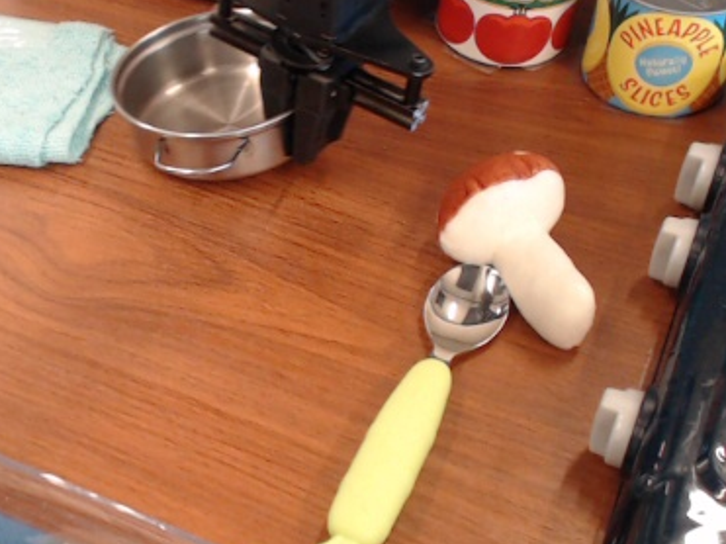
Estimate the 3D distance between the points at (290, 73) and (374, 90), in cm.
3.7
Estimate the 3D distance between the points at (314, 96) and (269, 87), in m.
0.023
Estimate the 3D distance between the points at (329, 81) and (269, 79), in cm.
3.1
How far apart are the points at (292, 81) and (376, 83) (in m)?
0.039
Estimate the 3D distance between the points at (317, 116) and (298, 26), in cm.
3.9
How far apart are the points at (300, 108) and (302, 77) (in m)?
0.015
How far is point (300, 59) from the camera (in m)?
0.486
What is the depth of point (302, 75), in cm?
50.1
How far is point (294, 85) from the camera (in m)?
0.503
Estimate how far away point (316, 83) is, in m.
0.475
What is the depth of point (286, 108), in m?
0.504
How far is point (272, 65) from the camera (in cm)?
48.4
